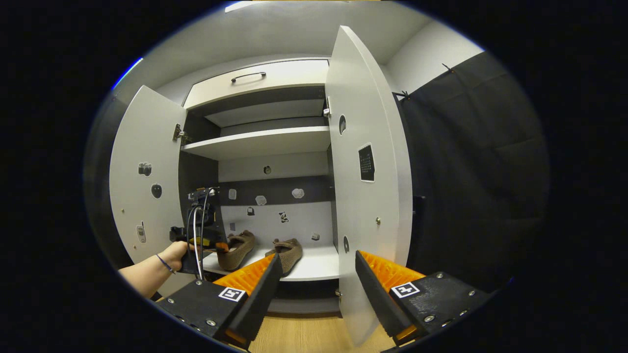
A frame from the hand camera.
**Question:** Quick one: depth of pixel (x=439, y=114) (inches)? No need to be exact. Spell it out.
**Answer:** twenty-seven inches

**Question:** Taking 5 inches as the threshold, is pixel (x=351, y=158) beyond it from the camera? Return a boolean.
**Answer:** true

**Question:** Looking at this photo, what's the depth of pixel (x=427, y=88) (inches)? No need to be exact. Spell it out.
**Answer:** twenty-eight inches

**Question:** If I'm looking through this camera, how far away is pixel (x=304, y=62) (inches)? No need to be exact. Spell it out.
**Answer:** sixteen inches

**Question:** Taking 5 inches as the threshold, is pixel (x=337, y=135) beyond it from the camera? Return a boolean.
**Answer:** true

**Question:** What's the depth of pixel (x=433, y=211) in this frame (inches)? No need to be exact. Spell it out.
**Answer:** twenty-nine inches

**Question:** Is the gap between the camera and pixel (x=381, y=241) smaller than 3 inches? Return a boolean.
**Answer:** false

